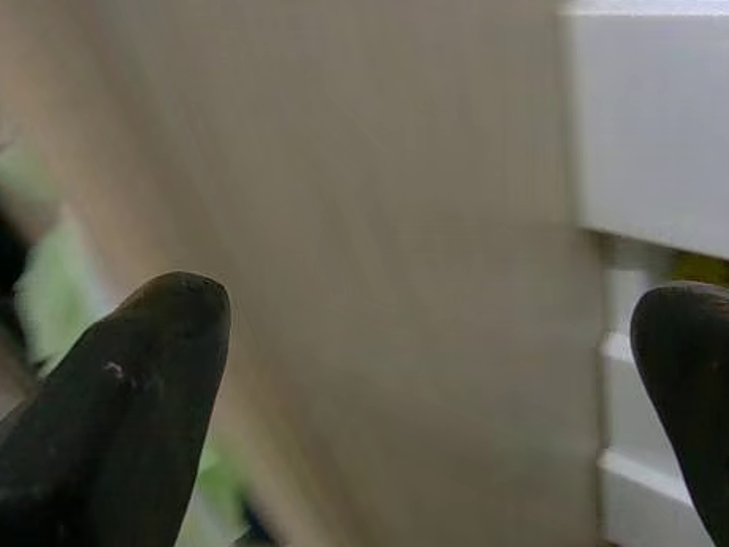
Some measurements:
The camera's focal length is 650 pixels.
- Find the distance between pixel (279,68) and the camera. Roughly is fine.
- 24 cm
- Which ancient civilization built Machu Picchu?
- The Inca civilization built Machu Picchu.
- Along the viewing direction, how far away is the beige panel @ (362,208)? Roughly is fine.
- 29 cm
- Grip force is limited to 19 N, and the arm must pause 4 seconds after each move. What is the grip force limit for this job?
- 19 N
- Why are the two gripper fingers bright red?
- They aren't red; they're black.
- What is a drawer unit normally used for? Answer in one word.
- Storage
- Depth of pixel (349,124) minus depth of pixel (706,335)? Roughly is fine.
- 19 cm
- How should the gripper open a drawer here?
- Grip the front edge, pull slowly and straight.
